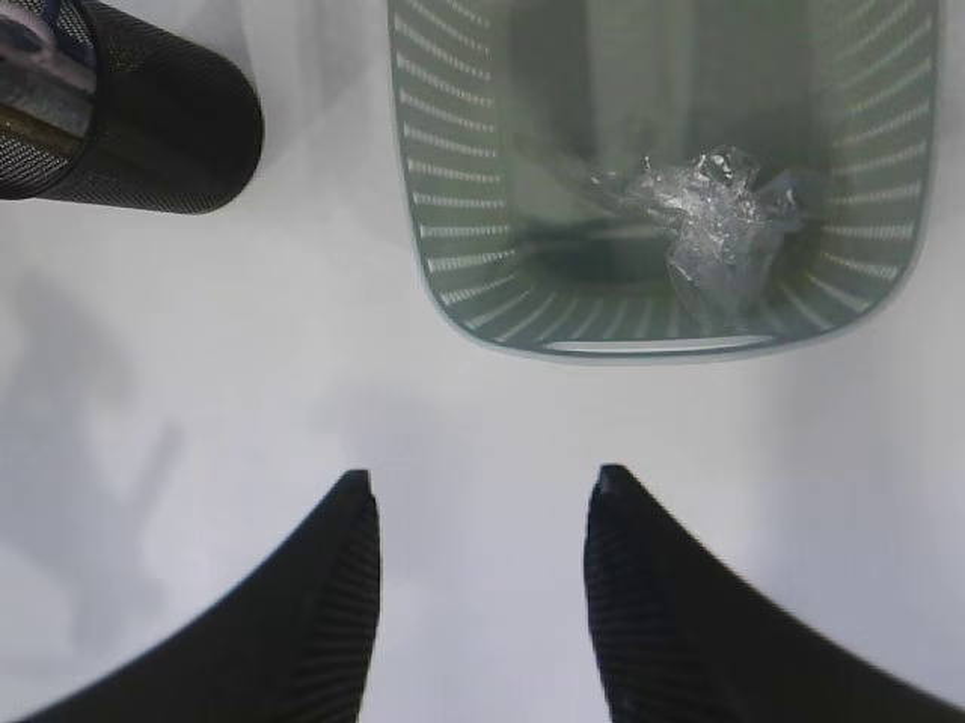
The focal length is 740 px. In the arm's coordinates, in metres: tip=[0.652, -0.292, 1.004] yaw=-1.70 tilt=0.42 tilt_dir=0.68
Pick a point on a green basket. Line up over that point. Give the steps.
Green basket: pixel (454, 226)
Going straight down, the gripper lands at: (581, 366)
Offset right in the image ≈ -0.053 m
Offset up in the image ≈ 0.043 m
Image right, in the arm's axes = (cos(yaw), sin(yaw)) = (cos(-1.70), sin(-1.70)) = (-0.129, -0.992)
Image up, in the arm's axes = (-sin(yaw), cos(yaw)) = (0.992, -0.129)
Move = offset right × image right + offset up × image up = -0.053 × (-0.129, -0.992) + 0.043 × (0.992, -0.129) = (0.049, 0.047) m
New position = tip + move = (0.652, -0.292) + (0.049, 0.047) = (0.701, -0.245) m
Length of the move = √(0.049² + 0.047²) = 0.068 m
Already lined up (within 0.02 m)? 0.068 ≥ 0.02, so no
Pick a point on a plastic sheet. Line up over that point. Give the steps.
Plastic sheet: pixel (716, 226)
Going straight down, the gripper lands at: (581, 366)
Offset right in the image ≈ 0.039 m
Offset up in the image ≈ 0.042 m
Image right, in the arm's axes = (cos(yaw), sin(yaw)) = (cos(-1.70), sin(-1.70)) = (-0.129, -0.992)
Image up, in the arm's axes = (-sin(yaw), cos(yaw)) = (0.992, -0.129)
Move = offset right × image right + offset up × image up = 0.039 × (-0.129, -0.992) + 0.042 × (0.992, -0.129) = (0.037, -0.044) m
New position = tip + move = (0.652, -0.292) + (0.037, -0.044) = (0.689, -0.336) m
Length of the move = √(0.037² + (-0.044)²) = 0.057 m
Already lined up (within 0.02 m)? 0.057 ≥ 0.02, so no
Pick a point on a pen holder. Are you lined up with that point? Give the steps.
Pen holder: pixel (143, 127)
Going straight down, the gripper lands at: (581, 366)
Offset right in the image ≈ -0.172 m
Offset up in the image ≈ 0.079 m
Image right, in the arm's axes = (cos(yaw), sin(yaw)) = (cos(-1.70), sin(-1.70)) = (-0.129, -0.992)
Image up, in the arm's axes = (-sin(yaw), cos(yaw)) = (0.992, -0.129)
Move = offset right × image right + offset up × image up = -0.172 × (-0.129, -0.992) + 0.079 × (0.992, -0.129) = (0.101, 0.160) m
New position = tip + move = (0.652, -0.292) + (0.101, 0.160) = (0.753, -0.132) m
Length of the move = √(0.101² + 0.160²) = 0.189 m
Lined up (within 0.02 m)? 0.189 ≥ 0.02, so no
